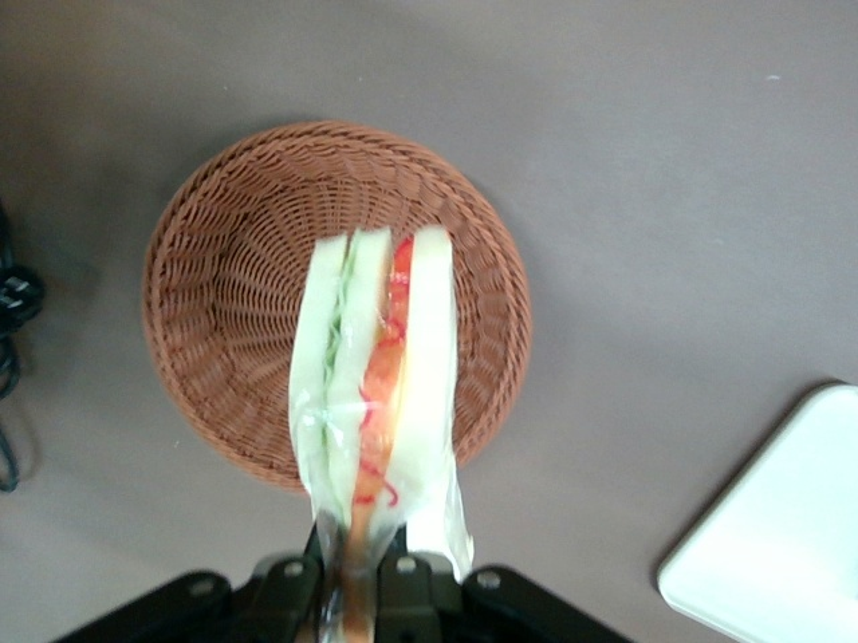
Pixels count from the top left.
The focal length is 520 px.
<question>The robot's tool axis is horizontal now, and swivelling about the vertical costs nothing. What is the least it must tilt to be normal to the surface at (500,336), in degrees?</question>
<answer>25</answer>
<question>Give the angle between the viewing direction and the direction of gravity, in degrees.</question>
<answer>17</answer>
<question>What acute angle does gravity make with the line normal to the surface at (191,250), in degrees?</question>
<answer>64</answer>
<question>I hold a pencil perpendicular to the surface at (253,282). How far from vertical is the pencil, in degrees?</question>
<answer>4</answer>
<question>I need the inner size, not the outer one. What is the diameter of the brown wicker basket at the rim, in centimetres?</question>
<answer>27</answer>
